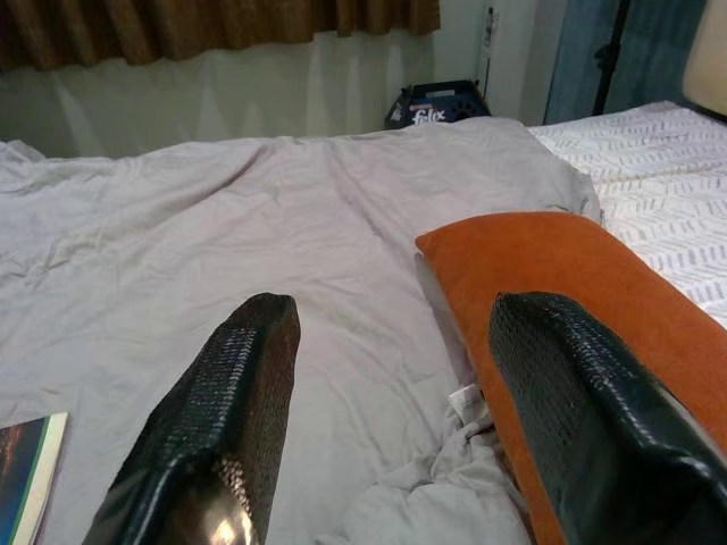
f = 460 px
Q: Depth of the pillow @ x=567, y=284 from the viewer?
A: 16.2 in.
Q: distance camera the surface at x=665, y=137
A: 38.2 in.
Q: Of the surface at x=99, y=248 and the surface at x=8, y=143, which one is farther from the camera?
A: The surface at x=8, y=143.
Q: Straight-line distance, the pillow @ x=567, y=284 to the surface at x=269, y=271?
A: 16.0 in.
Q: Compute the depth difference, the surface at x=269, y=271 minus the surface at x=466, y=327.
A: 8.6 in.
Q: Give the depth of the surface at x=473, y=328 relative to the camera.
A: 16.8 in.
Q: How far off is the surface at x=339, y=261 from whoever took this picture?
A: 26.2 in.
